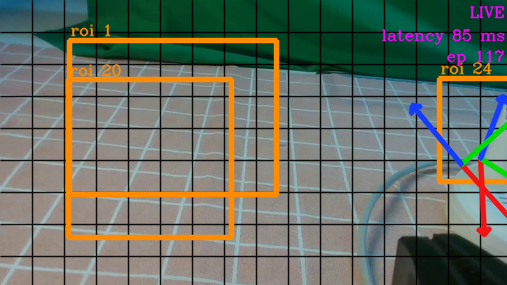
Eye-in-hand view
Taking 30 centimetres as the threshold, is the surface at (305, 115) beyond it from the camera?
Yes.
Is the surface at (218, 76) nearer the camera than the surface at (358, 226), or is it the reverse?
surface at (358, 226)
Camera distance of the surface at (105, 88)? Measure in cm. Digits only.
53.6
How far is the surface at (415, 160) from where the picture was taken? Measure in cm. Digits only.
45.9
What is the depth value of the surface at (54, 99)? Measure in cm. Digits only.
50.3
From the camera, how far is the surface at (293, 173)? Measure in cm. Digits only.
41.8
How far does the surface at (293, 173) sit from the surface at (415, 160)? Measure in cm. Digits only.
13.7
